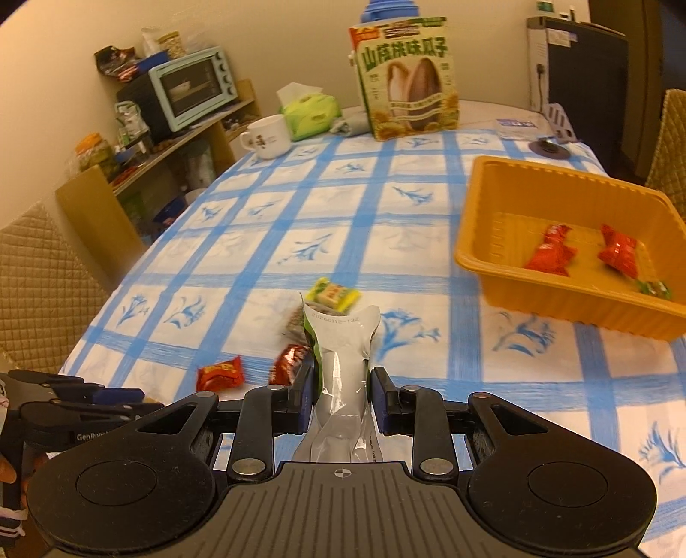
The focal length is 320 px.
1. Identify the one closer to the camera: the spot at 425,208 or the spot at 452,474.
the spot at 452,474
2. From the spot at 254,447, how far is the spot at 425,208?
roughly 15.0 inches
3. Give me the depth of the spot at 110,315.
roughly 15.3 inches
4. Please report the distance between the lens and the spot at 520,115.
roughly 24.4 inches
5. Find the distance between the spot at 254,447 and the camera.
roughly 2.5 inches
6. Going by depth from the camera, is the spot at 371,329 the nearer one relative to the spot at 286,179?
yes
